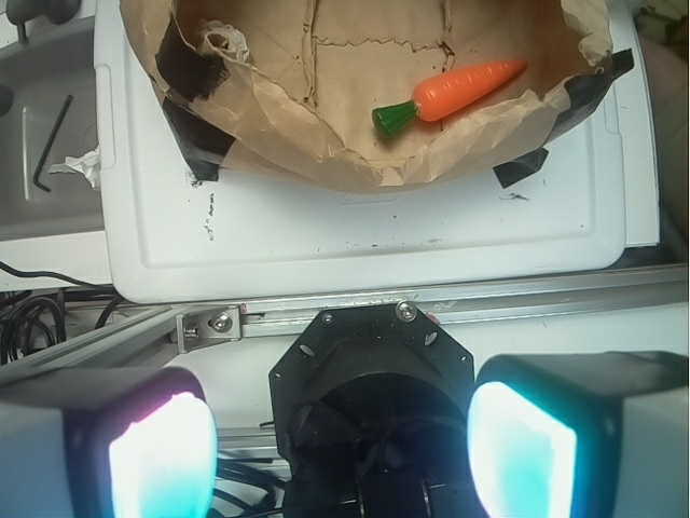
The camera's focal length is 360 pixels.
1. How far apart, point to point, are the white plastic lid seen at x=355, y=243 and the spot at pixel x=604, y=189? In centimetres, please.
about 21.3 centimetres
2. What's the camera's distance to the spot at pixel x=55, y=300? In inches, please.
about 11.2 inches
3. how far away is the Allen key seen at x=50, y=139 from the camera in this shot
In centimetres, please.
about 28.8 centimetres
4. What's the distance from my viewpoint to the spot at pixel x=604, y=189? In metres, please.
about 0.280 metres
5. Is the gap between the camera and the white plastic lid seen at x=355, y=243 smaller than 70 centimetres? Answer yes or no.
yes
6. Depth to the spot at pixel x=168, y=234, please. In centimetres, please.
about 28.2 centimetres
